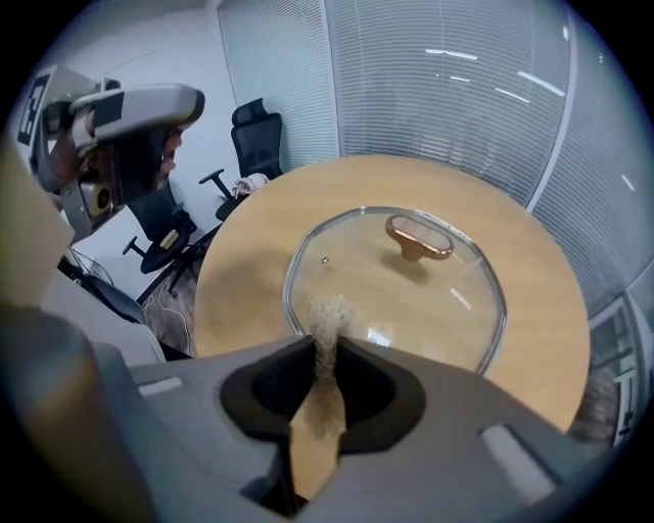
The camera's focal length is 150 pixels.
- Which of these two is further from the camera: pixel (243, 159), pixel (204, 281)?
- pixel (243, 159)
- Depth reading at pixel (328, 250)? Round it.
- 24 cm
- Which is the far one, pixel (310, 192) or pixel (252, 262)?
- pixel (310, 192)
- in the picture how much farther away pixel (358, 266) is than pixel (333, 365)
Round it.
- 12 cm
